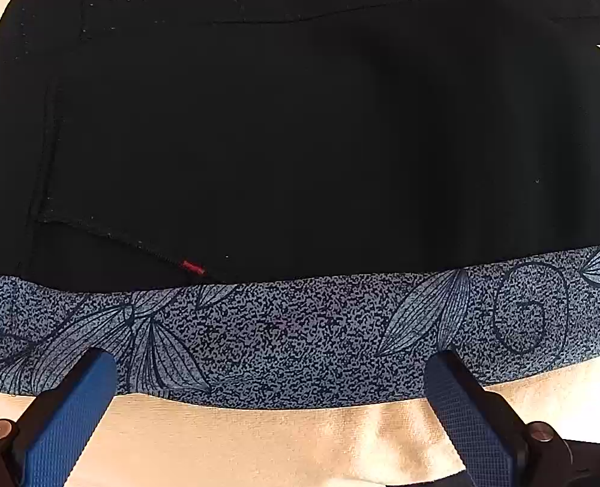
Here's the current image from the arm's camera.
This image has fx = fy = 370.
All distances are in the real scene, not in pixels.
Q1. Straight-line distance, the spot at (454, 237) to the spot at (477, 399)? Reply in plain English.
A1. The distance of the spot at (454, 237) from the spot at (477, 399) is about 110 millimeters.

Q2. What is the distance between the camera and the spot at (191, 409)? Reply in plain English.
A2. The estimated depth of the spot at (191, 409) from the camera is 186 millimeters.

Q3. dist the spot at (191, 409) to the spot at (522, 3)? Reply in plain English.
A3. The segment joining the spot at (191, 409) and the spot at (522, 3) has a length of 351 millimeters.

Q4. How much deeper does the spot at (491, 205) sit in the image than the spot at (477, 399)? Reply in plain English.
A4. Relative to the camera, the spot at (491, 205) is deeper than the spot at (477, 399) by 95 millimeters.

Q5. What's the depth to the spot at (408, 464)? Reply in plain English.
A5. The z-distance from the camera to the spot at (408, 464) is 198 millimeters.

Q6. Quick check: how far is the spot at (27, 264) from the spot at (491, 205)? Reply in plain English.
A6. The real-world distance between the spot at (27, 264) and the spot at (491, 205) is approximately 252 millimeters.

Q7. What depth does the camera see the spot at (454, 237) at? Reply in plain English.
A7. The spot at (454, 237) sits 181 millimeters from the camera.

